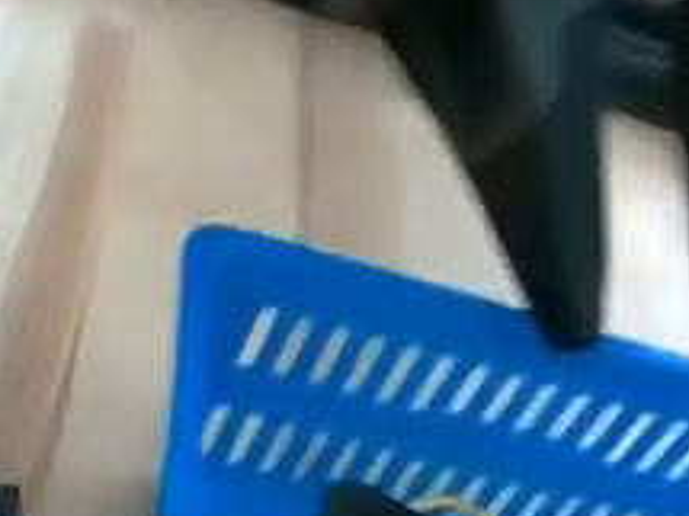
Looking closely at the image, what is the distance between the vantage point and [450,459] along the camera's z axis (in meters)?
0.22

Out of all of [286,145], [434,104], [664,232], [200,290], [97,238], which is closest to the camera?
[200,290]

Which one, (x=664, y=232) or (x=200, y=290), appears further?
(x=664, y=232)

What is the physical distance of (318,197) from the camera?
0.30 m

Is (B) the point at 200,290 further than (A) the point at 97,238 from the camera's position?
No

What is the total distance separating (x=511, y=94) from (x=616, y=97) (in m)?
0.25

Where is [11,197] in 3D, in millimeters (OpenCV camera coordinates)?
(-82, -16, 252)

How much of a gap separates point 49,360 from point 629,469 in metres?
0.12

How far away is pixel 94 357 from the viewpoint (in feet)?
0.74

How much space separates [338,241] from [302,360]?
98 millimetres

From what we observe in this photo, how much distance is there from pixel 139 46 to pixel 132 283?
10.3 cm

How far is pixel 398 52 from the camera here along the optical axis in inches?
8.15

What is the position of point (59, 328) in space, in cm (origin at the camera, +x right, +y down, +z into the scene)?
(-6.4, 1.5, 22.9)

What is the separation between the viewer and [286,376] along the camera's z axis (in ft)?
0.66

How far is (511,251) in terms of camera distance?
18.8cm

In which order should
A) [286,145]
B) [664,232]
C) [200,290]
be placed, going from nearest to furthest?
1. [200,290]
2. [286,145]
3. [664,232]

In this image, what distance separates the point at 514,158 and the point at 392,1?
4.0 centimetres

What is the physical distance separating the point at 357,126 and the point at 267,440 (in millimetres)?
154

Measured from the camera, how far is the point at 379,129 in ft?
1.13

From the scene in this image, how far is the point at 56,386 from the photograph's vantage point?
0.22m

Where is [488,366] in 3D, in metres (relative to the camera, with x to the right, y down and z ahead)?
(0.026, 0.021, 0.206)

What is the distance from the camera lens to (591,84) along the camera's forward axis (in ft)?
0.58
